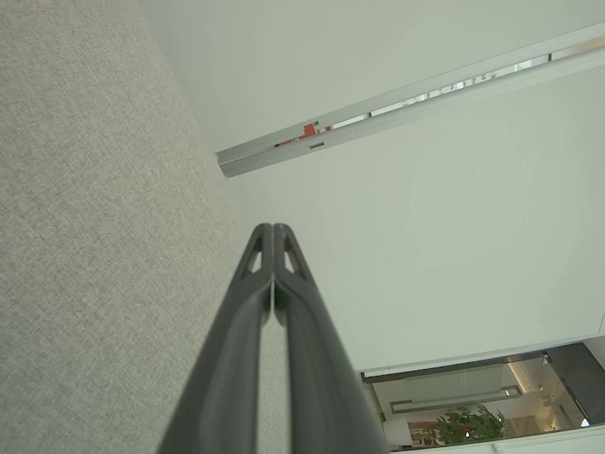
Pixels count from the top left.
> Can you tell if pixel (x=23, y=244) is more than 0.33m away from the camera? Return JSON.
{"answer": false}
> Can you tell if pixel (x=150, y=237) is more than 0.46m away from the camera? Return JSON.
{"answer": false}
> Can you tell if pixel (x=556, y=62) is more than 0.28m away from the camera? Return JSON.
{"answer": true}
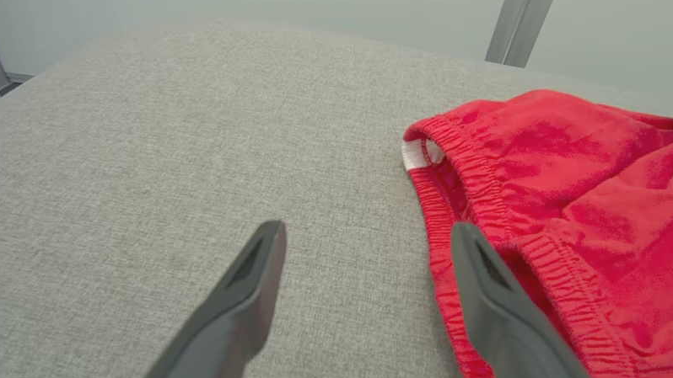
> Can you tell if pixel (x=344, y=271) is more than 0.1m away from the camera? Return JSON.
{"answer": true}
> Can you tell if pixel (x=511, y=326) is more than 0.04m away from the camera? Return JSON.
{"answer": true}
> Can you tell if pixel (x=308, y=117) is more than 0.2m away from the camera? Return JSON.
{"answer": true}
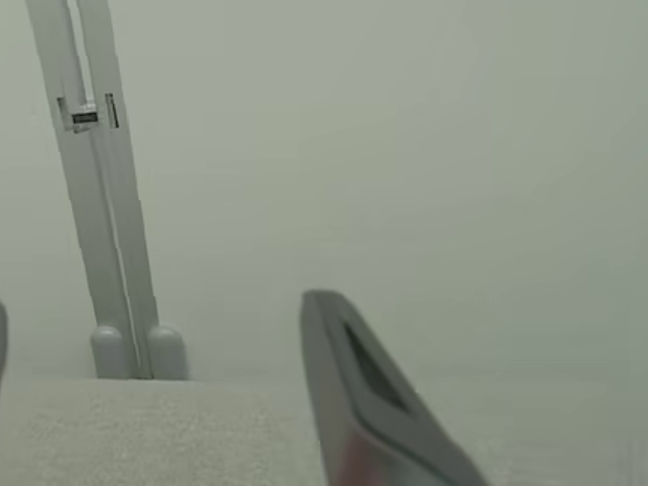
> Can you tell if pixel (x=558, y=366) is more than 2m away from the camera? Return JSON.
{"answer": false}
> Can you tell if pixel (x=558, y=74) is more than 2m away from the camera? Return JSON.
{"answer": false}
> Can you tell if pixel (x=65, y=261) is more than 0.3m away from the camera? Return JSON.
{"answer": true}
